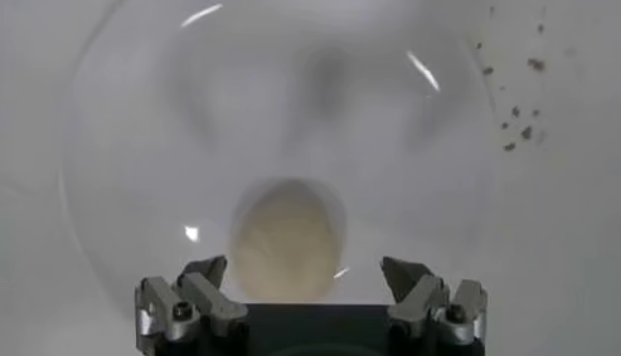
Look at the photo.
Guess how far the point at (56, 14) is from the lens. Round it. 29 cm.
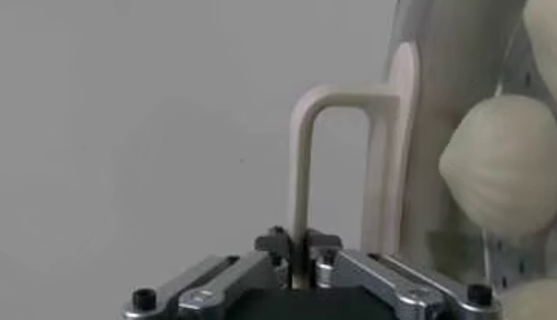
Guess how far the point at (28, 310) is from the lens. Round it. 56 cm.
